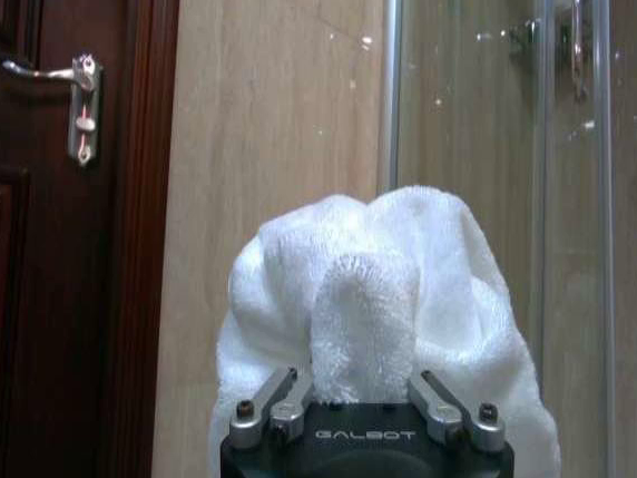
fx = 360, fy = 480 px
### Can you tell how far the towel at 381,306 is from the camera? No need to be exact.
16 cm.

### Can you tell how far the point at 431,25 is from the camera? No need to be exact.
90 cm.

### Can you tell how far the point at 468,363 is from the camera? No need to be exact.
18 cm.

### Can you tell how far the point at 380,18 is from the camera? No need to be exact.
96 cm.

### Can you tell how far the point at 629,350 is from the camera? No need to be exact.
115 cm.

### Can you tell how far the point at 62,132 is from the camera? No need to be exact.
65 cm.

